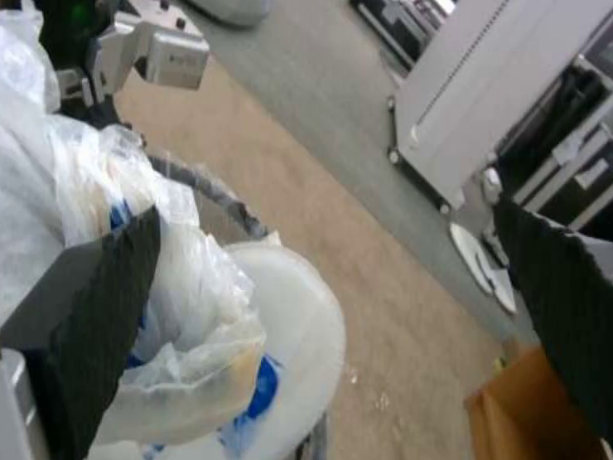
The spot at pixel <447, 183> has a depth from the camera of 5.2 ft.
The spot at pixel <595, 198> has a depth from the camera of 5.2 ft.
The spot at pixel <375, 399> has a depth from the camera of 2.8 ft.
